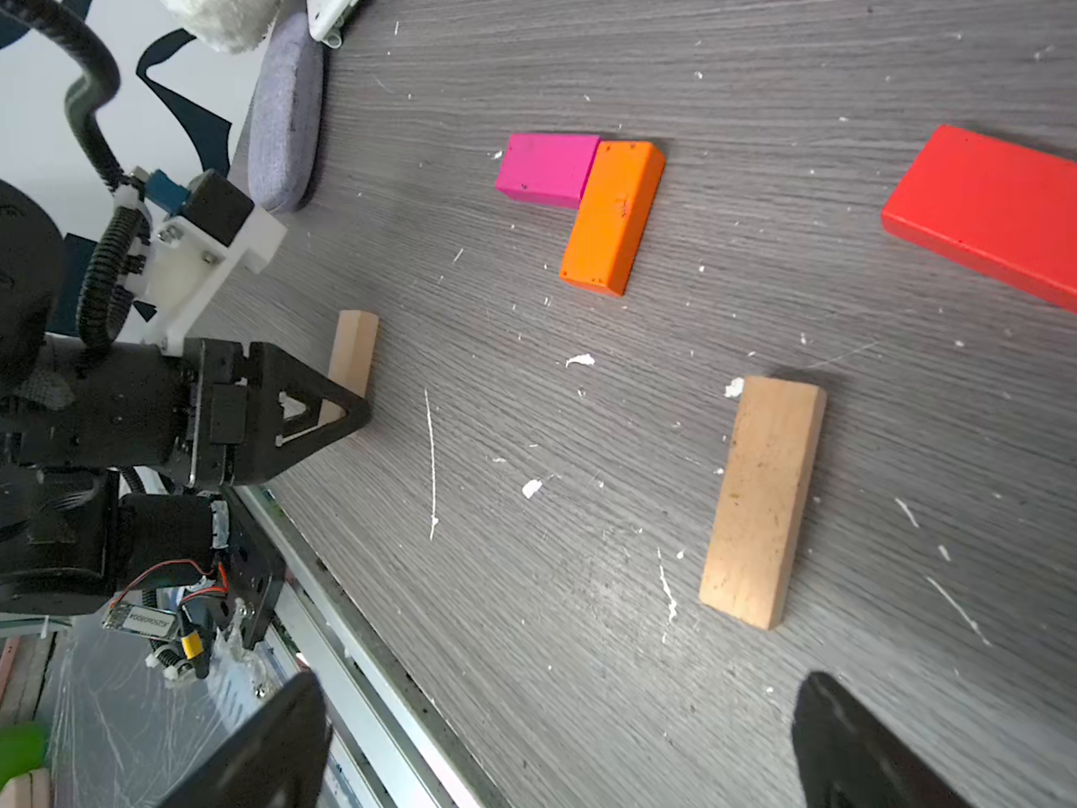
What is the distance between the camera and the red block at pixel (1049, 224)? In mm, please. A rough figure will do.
~146 mm

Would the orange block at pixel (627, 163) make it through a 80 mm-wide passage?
yes

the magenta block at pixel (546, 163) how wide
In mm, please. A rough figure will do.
~32 mm

